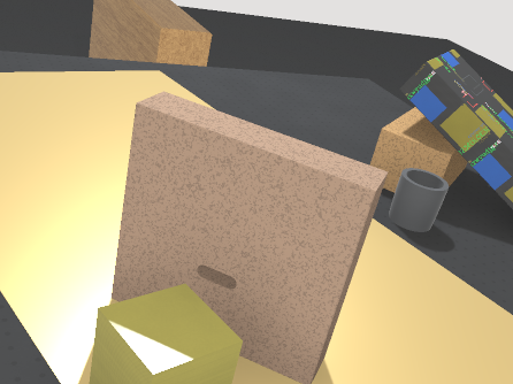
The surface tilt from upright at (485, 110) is 63°.
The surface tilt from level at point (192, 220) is 90°.
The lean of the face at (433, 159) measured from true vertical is 0°.
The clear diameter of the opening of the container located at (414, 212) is 0.027 m.
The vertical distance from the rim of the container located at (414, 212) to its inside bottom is 0.030 m.
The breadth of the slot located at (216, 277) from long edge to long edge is 0.007 m.
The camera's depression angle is 26°.
